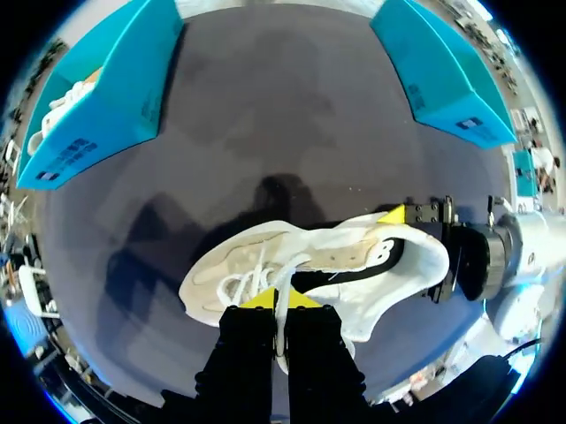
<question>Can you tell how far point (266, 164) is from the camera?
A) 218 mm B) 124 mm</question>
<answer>A)</answer>
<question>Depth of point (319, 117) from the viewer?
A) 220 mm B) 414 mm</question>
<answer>A)</answer>
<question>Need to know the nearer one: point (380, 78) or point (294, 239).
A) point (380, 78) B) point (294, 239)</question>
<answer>B)</answer>
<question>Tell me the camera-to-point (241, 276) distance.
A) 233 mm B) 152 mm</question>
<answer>B)</answer>
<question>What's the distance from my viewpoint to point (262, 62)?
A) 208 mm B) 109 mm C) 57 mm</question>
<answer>A)</answer>
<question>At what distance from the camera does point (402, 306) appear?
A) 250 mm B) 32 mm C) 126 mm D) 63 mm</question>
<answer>A)</answer>
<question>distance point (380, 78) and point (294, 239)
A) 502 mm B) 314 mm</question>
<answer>B)</answer>
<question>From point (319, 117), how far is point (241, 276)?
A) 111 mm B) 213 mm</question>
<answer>B)</answer>
